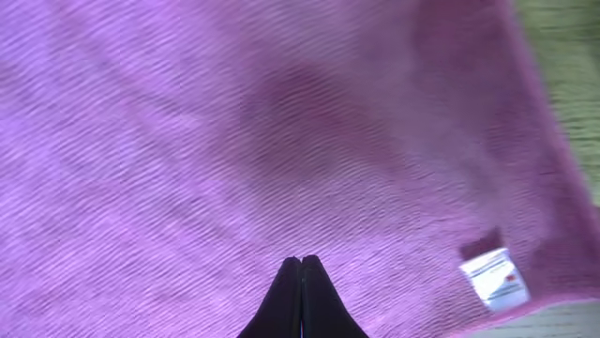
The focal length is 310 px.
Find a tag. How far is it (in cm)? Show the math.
Pixel: (490, 270)
Edge pixels: (476, 292), (517, 270)
Size in the image = √((517 - 476)² + (292 - 270)²) = 47 px
Real size ≈ 2.6 cm
Distance = focal length × real size / size in the image = 310 × 2.6 / 47 = 17.1 cm
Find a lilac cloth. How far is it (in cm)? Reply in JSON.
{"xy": [238, 134], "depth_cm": 11.9}
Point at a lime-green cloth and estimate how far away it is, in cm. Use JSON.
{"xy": [559, 22], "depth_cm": 12.9}
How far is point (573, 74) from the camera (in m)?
0.132
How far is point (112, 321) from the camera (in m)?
0.124
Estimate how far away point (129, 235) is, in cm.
11.8
